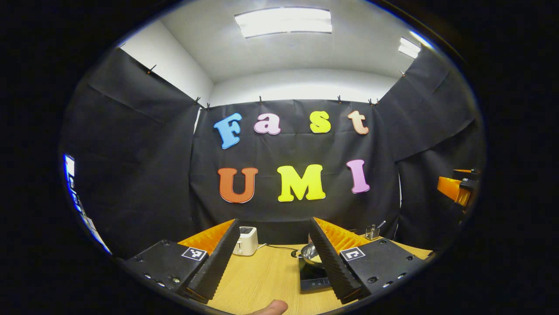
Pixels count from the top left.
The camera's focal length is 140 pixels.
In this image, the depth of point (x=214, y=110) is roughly 121.7 centimeters.
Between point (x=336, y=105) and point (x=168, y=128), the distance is 153.2 centimeters.
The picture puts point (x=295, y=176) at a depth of 105.1 centimeters.
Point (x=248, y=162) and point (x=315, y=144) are 57.2 centimeters apart.
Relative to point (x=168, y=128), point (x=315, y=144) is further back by 34.5 centimeters.
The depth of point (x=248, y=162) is 107.5 centimeters.
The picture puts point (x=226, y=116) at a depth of 119.6 centimeters.
